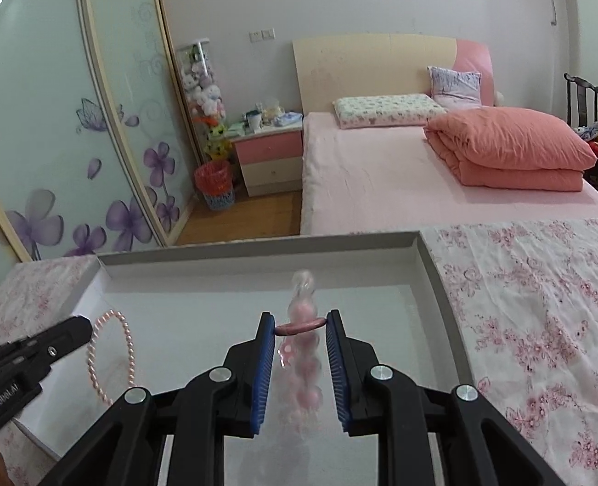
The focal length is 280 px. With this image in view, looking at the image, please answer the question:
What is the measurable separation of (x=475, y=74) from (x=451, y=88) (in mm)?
295

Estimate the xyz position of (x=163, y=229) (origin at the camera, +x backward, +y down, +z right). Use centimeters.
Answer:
(-159.0, -8.5, -82.3)

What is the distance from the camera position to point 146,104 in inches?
55.09

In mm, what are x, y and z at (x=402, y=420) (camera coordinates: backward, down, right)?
(-54, 41, 24)

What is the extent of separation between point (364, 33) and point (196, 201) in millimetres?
1725

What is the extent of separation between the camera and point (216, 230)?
1.715 meters

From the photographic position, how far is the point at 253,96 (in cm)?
185.5

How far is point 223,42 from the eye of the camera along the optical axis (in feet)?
5.242

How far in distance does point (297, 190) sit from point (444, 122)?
3.668ft

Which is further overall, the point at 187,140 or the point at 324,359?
the point at 187,140

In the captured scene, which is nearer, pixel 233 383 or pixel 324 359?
pixel 233 383

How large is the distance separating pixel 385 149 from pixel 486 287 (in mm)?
1144

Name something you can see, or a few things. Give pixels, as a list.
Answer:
- bead bracelet (131, 345)
- floral cloth (554, 318)

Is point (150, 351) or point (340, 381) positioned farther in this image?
point (150, 351)

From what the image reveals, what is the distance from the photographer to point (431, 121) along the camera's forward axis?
115.2 centimetres

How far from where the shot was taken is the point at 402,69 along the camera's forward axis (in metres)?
1.598

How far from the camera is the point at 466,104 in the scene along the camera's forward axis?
4.873ft

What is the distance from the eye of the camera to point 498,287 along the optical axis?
192mm
